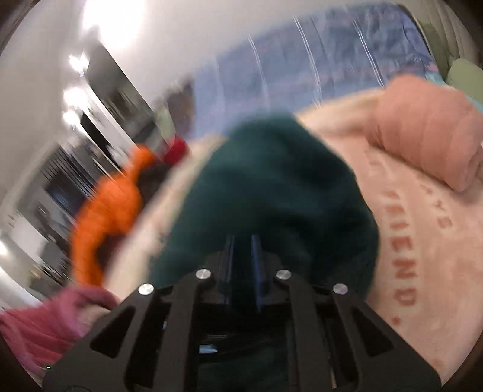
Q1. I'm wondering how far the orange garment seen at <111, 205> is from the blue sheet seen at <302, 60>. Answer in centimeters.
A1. Roughly 113.7 cm.

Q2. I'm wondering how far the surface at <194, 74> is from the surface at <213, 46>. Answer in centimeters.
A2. Roughly 26.8 cm.

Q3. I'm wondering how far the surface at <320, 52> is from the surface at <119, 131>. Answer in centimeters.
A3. Roughly 351.1 cm.

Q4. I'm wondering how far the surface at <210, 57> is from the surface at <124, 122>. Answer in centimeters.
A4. Roughly 273.6 cm.

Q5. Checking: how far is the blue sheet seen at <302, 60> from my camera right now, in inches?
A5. Roughly 29.6 in.

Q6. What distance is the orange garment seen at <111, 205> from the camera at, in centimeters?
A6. Roughly 64.1 cm.

